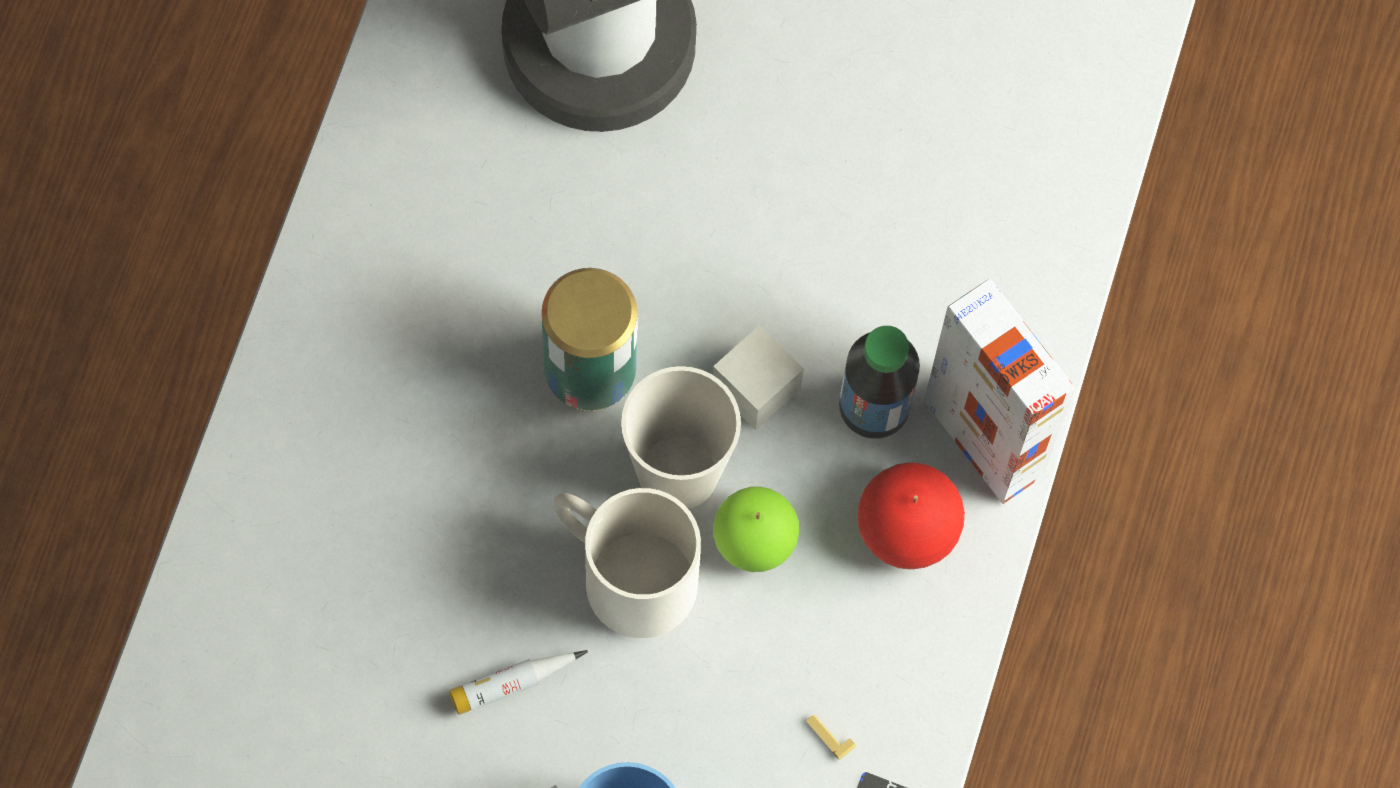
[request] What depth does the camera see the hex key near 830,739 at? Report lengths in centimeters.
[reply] Approximately 256 cm.
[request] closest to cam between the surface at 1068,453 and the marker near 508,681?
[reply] The marker near 508,681 is the nearer one.
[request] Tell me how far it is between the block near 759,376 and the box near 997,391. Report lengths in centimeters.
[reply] Somewhere around 20 cm.
